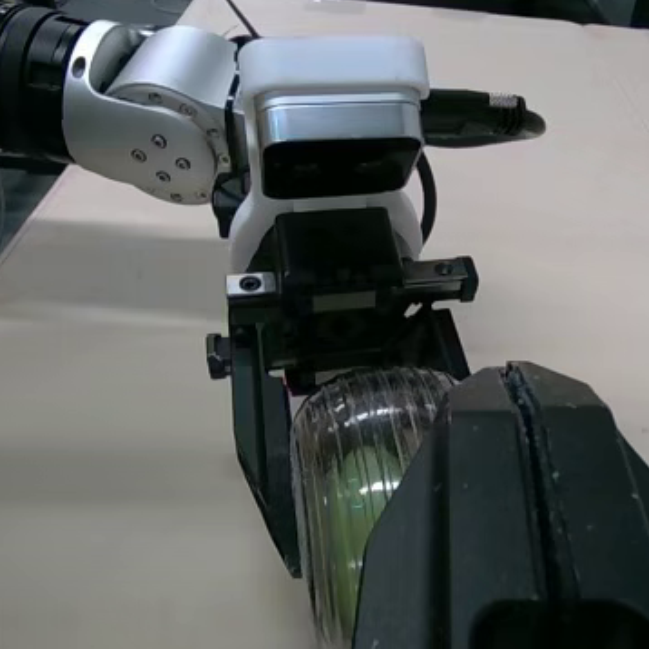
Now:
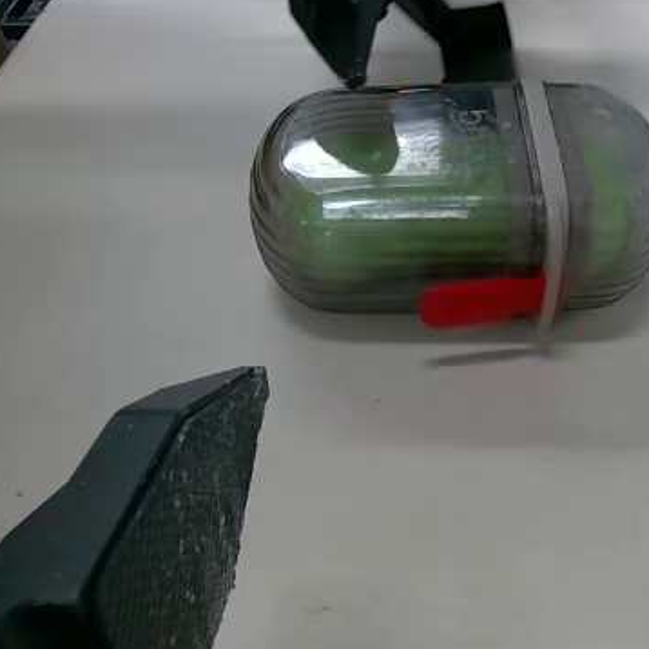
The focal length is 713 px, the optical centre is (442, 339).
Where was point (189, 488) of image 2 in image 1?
on the gripper
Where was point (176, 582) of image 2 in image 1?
on the gripper
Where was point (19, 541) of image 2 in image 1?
on the gripper
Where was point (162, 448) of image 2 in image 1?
on the gripper
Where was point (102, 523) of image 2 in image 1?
on the gripper
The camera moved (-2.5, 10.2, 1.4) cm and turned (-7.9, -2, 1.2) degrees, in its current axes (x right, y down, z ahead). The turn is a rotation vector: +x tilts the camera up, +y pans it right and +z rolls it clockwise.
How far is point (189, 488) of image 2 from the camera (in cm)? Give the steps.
Match in image 1: it moves with the camera, so can't triangulate
Estimated depth: about 7.3 cm
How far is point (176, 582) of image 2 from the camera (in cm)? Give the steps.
Match in image 1: it moves with the camera, so can't triangulate
Estimated depth: about 6.9 cm
